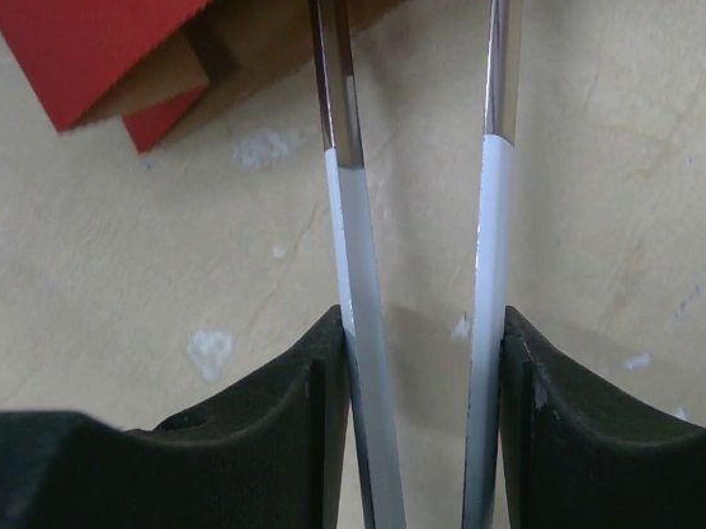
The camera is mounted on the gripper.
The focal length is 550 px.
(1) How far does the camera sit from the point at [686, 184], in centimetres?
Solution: 14.9
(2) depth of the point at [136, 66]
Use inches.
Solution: 5.7
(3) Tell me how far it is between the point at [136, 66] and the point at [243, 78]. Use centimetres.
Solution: 4.4
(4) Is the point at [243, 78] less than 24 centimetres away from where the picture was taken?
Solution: yes
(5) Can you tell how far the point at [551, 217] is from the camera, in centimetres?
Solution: 16.0
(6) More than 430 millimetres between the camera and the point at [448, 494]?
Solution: no
